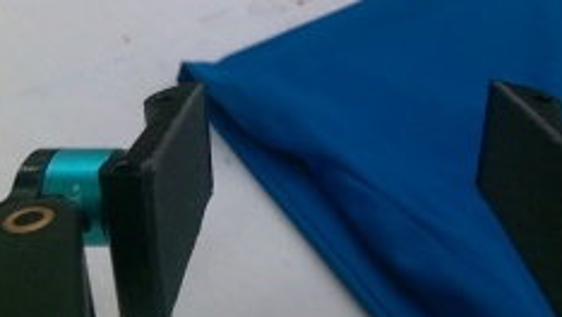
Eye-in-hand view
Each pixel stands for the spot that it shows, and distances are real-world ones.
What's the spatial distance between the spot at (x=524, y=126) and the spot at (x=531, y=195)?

1.3 centimeters

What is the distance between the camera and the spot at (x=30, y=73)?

23.3 centimeters

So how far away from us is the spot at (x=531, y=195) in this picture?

9.1 centimeters

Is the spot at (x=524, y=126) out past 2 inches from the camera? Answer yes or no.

Yes

